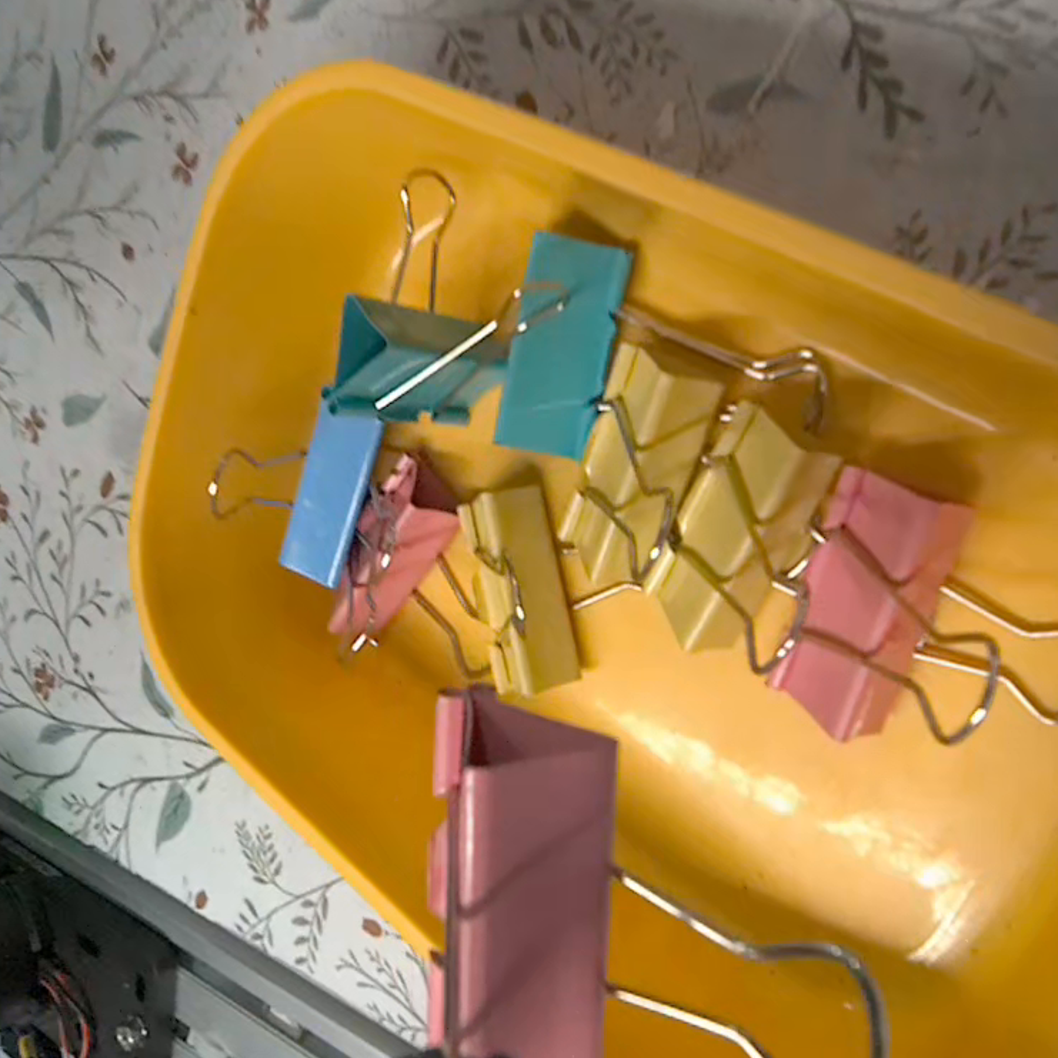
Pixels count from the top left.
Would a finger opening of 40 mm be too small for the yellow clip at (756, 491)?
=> No
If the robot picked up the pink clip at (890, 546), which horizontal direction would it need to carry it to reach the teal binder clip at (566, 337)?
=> Left
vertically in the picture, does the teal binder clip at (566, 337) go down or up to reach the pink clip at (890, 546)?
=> Down
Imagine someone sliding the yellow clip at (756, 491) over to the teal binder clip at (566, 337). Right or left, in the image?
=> Left
